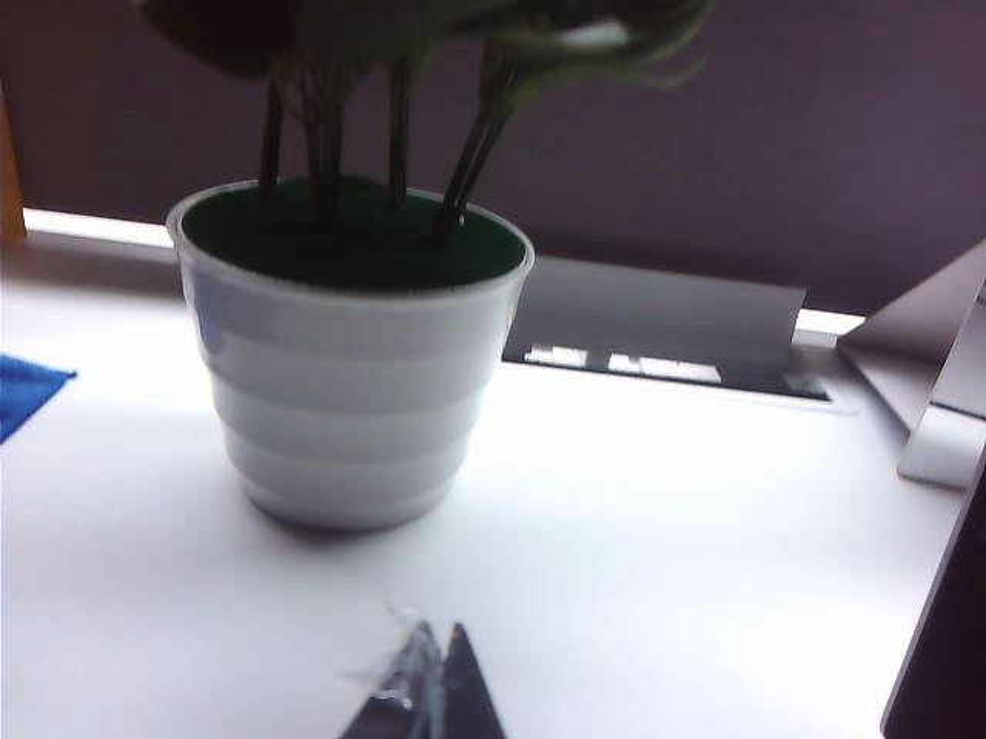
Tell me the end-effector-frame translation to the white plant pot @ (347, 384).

left: 5.8 cm, then down: 6.4 cm, then forward: 18.3 cm

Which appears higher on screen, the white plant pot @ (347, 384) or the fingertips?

the white plant pot @ (347, 384)

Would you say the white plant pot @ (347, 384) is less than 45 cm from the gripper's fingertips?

yes

